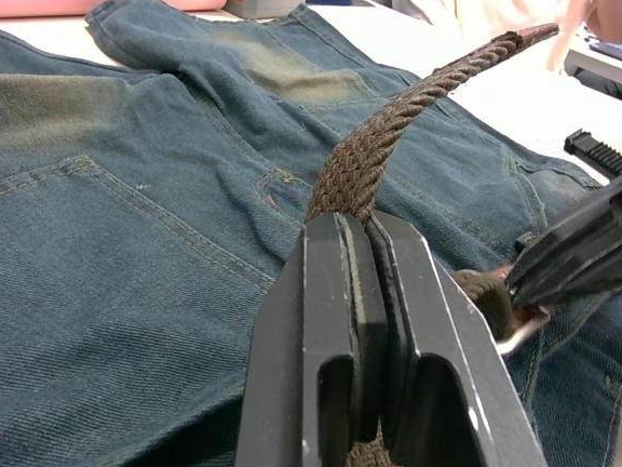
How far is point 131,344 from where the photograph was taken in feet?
0.540

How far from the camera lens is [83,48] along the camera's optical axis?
1.403 ft

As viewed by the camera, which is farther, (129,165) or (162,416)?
(129,165)

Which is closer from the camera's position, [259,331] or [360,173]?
[259,331]

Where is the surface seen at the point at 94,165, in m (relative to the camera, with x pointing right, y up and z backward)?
(-0.125, 0.039, -0.248)

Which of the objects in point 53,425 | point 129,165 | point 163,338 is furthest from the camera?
point 129,165

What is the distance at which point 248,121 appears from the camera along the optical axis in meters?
0.317

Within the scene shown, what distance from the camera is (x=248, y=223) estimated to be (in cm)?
23.2

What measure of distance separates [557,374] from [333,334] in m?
0.178

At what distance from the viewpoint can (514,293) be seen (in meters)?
0.186

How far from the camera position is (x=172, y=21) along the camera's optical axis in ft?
1.538

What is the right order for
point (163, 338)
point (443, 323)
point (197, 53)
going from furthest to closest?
point (197, 53), point (163, 338), point (443, 323)

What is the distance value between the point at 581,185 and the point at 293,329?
33.2 cm

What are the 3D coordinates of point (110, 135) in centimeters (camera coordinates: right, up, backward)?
(-12.6, 6.2, -26.9)

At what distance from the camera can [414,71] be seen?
0.577 m

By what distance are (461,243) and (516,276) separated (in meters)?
0.049

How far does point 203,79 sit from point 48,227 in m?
0.188

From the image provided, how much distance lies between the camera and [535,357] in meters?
0.191

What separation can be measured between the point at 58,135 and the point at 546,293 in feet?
0.899

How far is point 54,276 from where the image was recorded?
0.183 metres

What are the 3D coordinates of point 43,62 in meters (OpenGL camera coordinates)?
(-0.233, 0.149, -0.372)

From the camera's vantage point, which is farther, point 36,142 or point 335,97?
point 335,97

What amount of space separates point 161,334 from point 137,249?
54 millimetres
